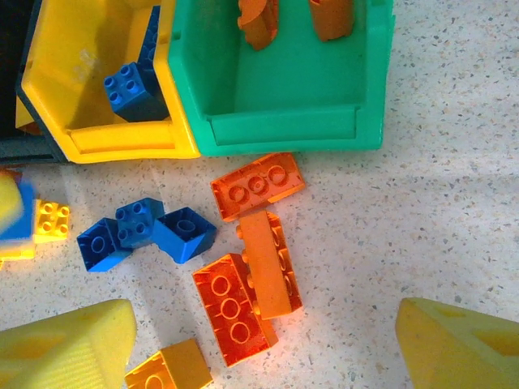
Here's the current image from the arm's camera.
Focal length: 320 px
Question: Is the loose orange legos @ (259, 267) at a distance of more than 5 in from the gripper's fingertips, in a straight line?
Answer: No.

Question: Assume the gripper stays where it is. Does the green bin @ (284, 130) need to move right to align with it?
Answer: No.

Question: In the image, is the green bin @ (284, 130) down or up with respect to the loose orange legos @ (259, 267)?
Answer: up

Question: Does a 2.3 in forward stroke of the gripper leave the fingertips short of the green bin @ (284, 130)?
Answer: Yes.

